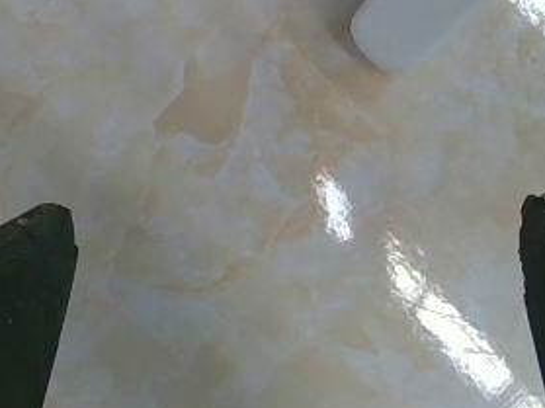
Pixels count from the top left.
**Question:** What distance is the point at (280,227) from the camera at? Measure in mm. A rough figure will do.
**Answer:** Maybe 284mm.

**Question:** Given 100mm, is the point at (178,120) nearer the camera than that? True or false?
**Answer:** False

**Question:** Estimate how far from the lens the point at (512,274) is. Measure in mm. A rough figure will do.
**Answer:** 284mm.

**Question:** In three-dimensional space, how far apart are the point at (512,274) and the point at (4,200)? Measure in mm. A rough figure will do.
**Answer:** Roughly 189mm in a straight line.

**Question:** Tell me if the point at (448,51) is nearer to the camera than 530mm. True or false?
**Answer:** True

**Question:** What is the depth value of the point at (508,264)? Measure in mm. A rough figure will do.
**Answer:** It's about 284mm away.

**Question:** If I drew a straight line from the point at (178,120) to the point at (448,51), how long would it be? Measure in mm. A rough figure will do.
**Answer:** About 104mm, straight-line.

